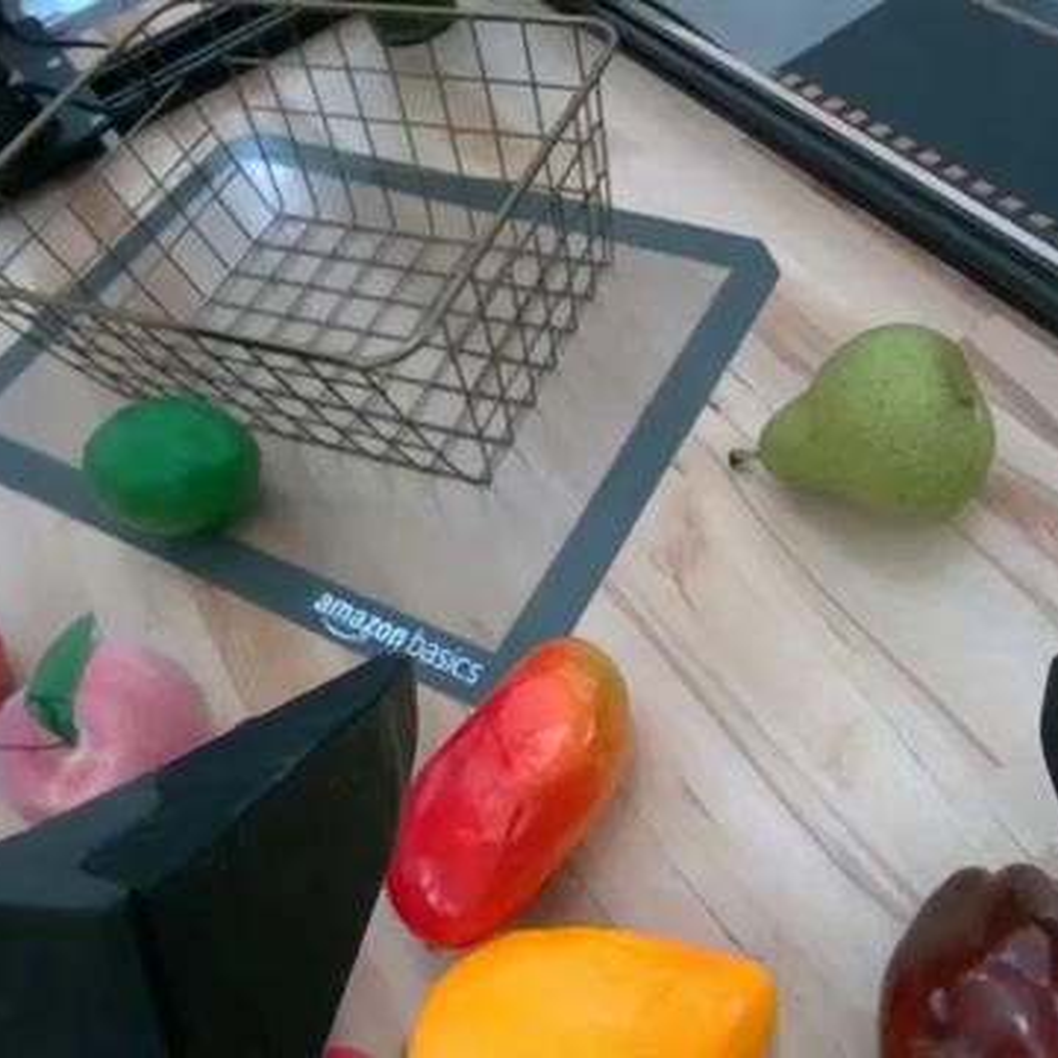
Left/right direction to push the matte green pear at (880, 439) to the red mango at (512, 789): left.
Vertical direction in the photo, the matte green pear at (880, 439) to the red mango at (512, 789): down.
